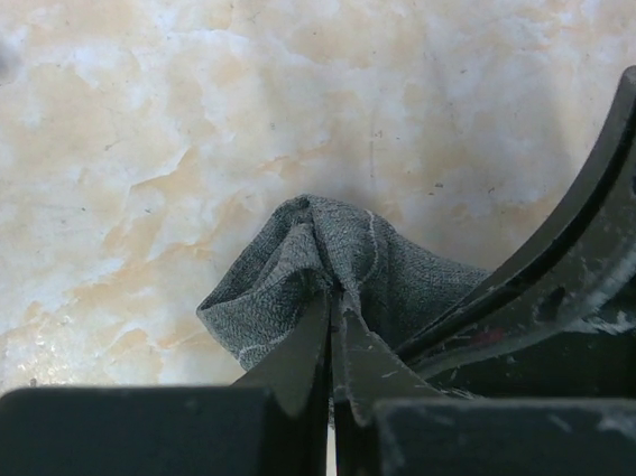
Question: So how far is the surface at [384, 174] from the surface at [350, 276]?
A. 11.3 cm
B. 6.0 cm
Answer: B

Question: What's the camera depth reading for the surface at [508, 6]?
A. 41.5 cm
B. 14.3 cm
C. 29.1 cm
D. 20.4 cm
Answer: D

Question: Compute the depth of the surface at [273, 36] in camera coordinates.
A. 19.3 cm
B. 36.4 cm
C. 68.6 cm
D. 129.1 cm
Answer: A

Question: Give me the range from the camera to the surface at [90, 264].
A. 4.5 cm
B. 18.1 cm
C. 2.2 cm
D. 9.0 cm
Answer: B

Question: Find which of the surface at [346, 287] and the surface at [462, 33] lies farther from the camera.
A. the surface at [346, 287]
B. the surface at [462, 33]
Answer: B

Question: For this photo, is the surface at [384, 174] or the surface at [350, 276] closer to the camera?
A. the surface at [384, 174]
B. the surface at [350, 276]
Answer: B

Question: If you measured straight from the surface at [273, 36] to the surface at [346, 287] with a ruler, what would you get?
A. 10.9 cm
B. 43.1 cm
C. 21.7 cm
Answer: A

